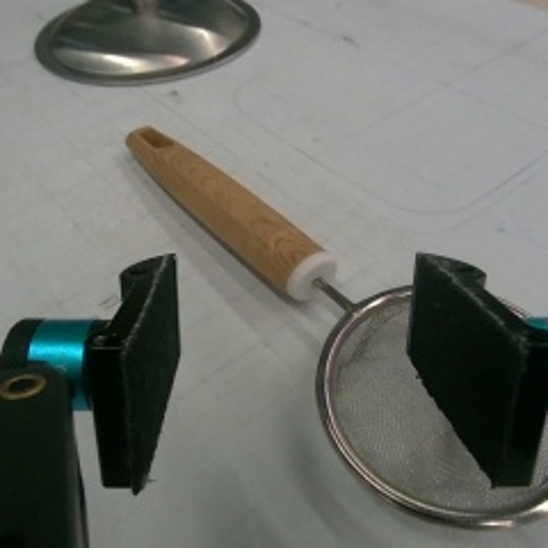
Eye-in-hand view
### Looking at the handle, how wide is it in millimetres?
Roughly 20 mm

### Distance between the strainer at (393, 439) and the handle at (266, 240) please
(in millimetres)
Roughly 73 mm

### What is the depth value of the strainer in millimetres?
Roughly 140 mm

